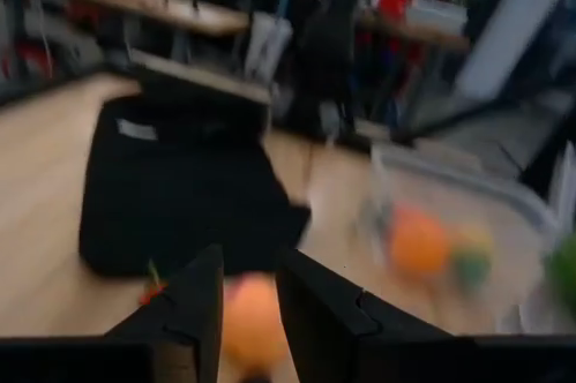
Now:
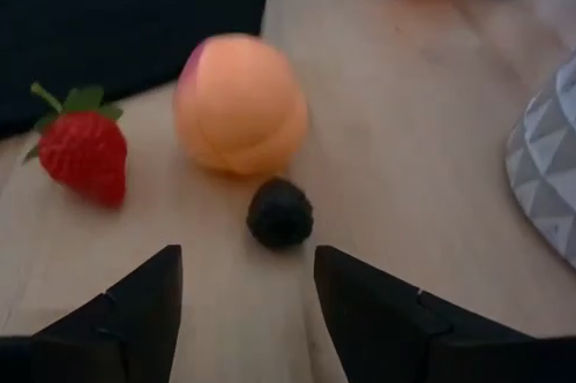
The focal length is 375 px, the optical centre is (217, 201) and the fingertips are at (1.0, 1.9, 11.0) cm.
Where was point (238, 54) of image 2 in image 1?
[259, 293]
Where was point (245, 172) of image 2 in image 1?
[245, 355]
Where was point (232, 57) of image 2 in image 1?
[255, 294]
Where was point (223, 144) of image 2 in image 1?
[236, 337]
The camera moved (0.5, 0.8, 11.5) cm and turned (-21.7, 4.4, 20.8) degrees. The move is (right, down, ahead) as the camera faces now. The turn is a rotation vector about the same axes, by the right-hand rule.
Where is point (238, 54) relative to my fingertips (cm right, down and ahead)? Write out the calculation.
Match in image 1: (259, 293)
Lens distortion: small
Corrected for the turn = (259, 293) rotated by (21.7, -4.4, -20.8) degrees = (234, 136)
Parallax in y = 136 - 54 = 82 px
Pixels from centre = 136 - 201 = -65 px
Depth = (focal length * move down - pixels from centre * move ahead) / parallax = (375 * 0.8 - (-65) * 11.5) / 82 = (300 - (-747.5)) / 82 = 1047.5 / 82 = 12.8 cm
Right of the camera = (x - centre x) * depth / focal length = (238 - 217) * 12.8 / 375 = 0.7 cm
Down from the camera = (y - centre y) * depth / focal length = (54 - 201) * 12.8 / 375 = -5.0 cm
From the fingertips = (right, down, depth) - fingertips = (0.7, -5.0, 12.8) - (1.0, 1.9, 11.0) = (-0.3, -6.9, 1.8) cm
Between the fingers? no
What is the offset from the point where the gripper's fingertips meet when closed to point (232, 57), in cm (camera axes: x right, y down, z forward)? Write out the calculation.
Match in image 1: (255, 294)
Lens distortion: small
Corrected for the turn = (255, 294) rotated by (21.7, -4.4, -20.8) degrees = (230, 139)
Parallax in y = 139 - 57 = 82 px
Pixels from centre = 139 - 201 = -62 px
Depth = (focal length * move down - pixels from centre * move ahead) / parallax = (375 * 0.8 - (-62) * 11.5) / 82 = (300 - (-713)) / 82 = 1013 / 82 = 12.4 cm
Right of the camera = (x - centre x) * depth / focal length = (232 - 217) * 12.4 / 375 = 0.5 cm
Down from the camera = (y - centre y) * depth / focal length = (57 - 201) * 12.4 / 375 = -4.8 cm
From the fingertips = (right, down, depth) - fingertips = (0.5, -4.8, 12.4) - (1.0, 1.9, 11.0) = (-0.5, -6.7, 1.4) cm
Between the fingers? no
